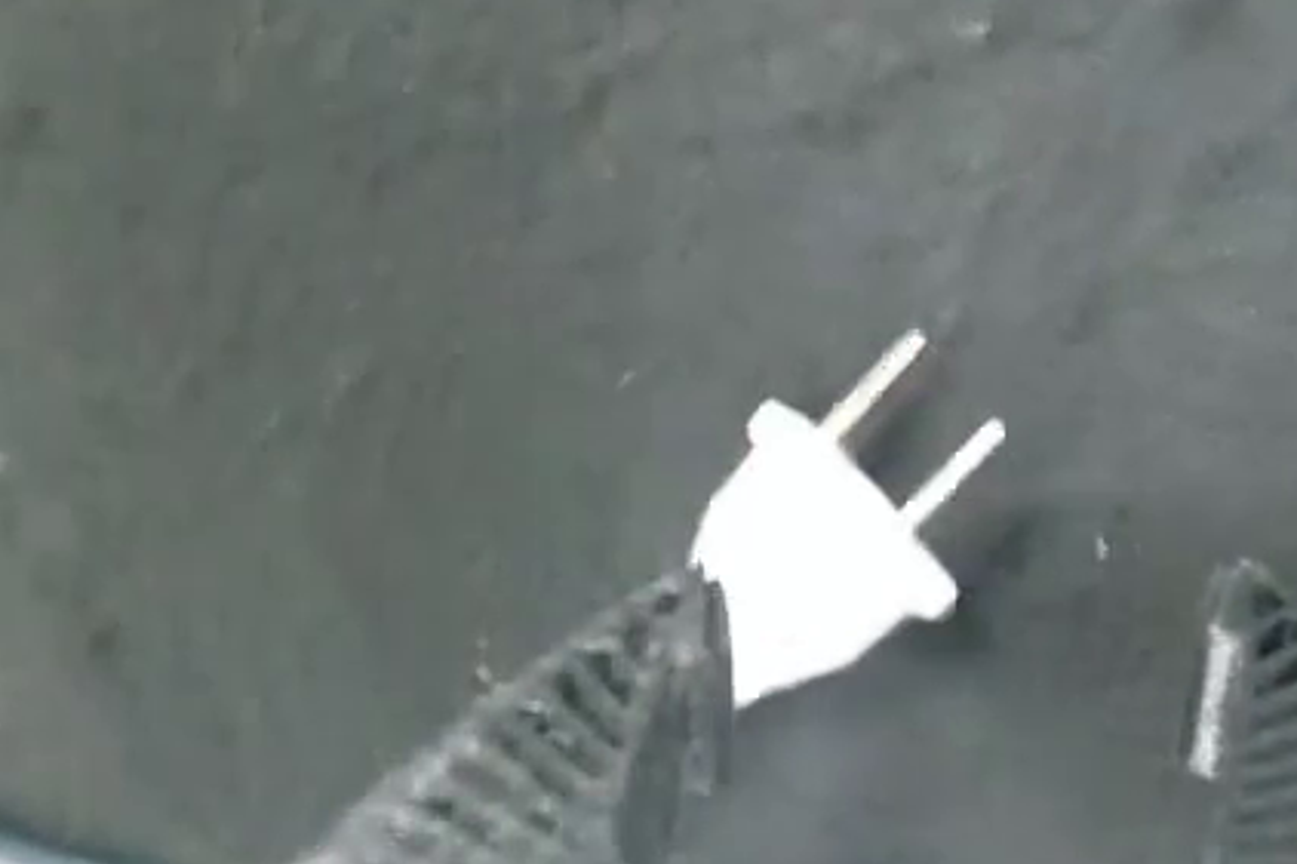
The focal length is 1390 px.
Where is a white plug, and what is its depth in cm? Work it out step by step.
Pixel: (819, 561)
Edges: (793, 410), (897, 622)
Size in pixels = √((897 − 793)² + (622 − 410)²) = 236 px
Physical size ≈ 2.4 cm
Depth = focal length × physical size ÷ size in pixels = 1390 × 2.4 ÷ 236 = 14.1 cm
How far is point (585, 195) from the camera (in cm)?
14.6
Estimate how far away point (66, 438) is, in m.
0.156
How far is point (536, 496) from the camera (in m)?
0.149
